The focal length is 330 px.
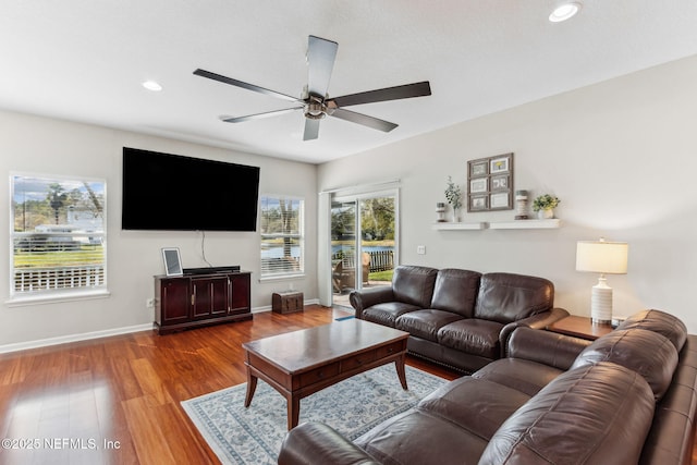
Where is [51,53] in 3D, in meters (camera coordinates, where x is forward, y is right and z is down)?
(2.57, -2.32, -1.40)

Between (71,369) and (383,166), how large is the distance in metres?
4.55

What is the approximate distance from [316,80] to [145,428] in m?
2.68

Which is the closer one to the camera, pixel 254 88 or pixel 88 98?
pixel 254 88

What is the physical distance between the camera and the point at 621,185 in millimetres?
2977

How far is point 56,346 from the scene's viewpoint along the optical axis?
3.93m

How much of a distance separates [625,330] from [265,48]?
9.37 feet

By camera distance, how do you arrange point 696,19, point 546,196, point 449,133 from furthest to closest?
point 449,133
point 546,196
point 696,19

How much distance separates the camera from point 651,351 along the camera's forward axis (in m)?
1.32

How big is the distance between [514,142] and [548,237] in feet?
3.69

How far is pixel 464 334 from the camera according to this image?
296 cm

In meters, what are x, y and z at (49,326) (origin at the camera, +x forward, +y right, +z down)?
(4.01, -3.64, 1.14)

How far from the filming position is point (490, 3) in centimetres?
203

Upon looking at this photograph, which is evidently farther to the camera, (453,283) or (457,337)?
(453,283)

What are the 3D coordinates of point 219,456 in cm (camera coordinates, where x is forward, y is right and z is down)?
(201, -79, 137)

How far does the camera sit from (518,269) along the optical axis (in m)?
3.65

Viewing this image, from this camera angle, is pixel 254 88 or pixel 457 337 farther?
pixel 457 337

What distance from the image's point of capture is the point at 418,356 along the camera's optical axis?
3441mm

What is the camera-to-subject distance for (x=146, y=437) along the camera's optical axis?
220 centimetres

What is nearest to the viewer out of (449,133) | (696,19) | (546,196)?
(696,19)

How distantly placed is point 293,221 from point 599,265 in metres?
4.81

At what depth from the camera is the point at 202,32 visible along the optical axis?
2301 millimetres

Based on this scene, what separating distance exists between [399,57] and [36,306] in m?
4.91
